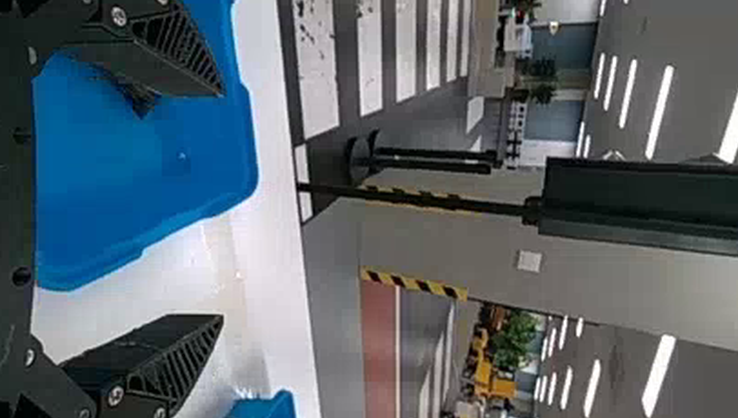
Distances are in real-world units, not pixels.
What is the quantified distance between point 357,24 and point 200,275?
7.662ft

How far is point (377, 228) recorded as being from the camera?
2.764m

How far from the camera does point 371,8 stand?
2617 millimetres

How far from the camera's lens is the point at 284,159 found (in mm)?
625

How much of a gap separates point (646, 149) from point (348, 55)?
4.942m

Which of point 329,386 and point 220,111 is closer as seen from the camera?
point 220,111

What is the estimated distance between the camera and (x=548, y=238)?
2329 mm

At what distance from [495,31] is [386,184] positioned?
17.725 ft

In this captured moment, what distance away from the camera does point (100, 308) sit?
378mm

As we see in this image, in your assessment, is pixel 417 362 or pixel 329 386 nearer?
pixel 329 386

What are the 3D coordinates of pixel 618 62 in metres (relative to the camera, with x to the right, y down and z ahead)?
(5.057, -2.969, 7.909)

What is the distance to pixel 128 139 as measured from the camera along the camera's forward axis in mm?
378

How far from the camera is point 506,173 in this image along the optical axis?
9.528 feet

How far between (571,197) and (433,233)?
1154mm

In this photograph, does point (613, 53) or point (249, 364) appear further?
point (613, 53)

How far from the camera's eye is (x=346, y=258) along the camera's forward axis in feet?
8.952

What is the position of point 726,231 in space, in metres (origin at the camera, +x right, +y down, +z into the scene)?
(1.211, 0.077, 1.333)

